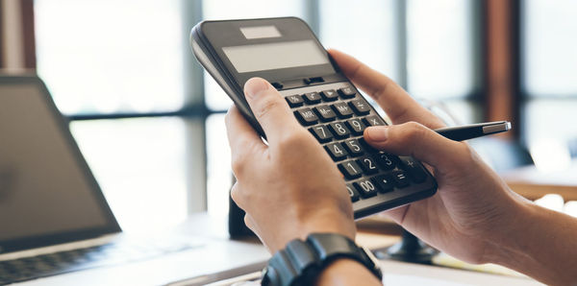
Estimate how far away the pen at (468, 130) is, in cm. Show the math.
Edges: (439, 134), (511, 125)
Actual span across the view: about 7.1 cm
Span in pixels = sqrt((511 - 439)^2 + (134 - 125)^2) = 73 px
Focal length: about 650 px
Distance = focal length * actual span / span in pixels = 650 * 7.1 / 73 = 63.2 cm
